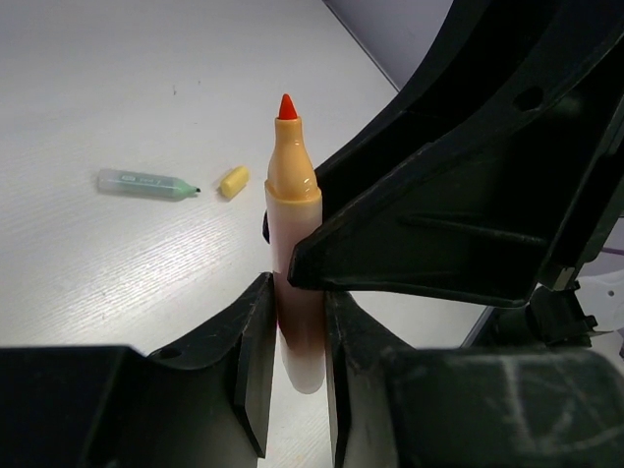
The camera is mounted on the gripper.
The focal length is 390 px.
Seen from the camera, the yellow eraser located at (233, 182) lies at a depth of 46.0 centimeters.
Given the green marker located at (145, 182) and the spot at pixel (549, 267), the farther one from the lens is the green marker located at (145, 182).
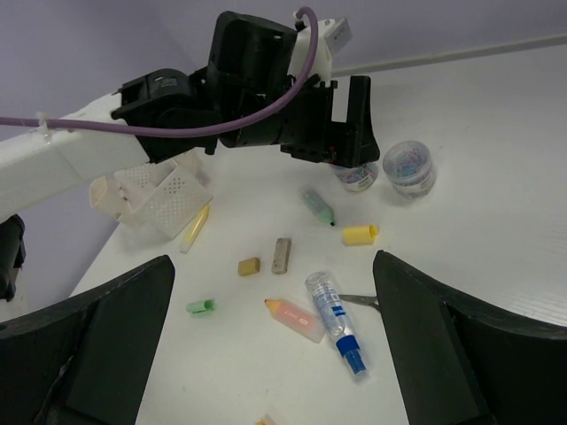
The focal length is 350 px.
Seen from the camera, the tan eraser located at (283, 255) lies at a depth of 51.3 centimeters.
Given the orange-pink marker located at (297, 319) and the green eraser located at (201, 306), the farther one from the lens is the green eraser.
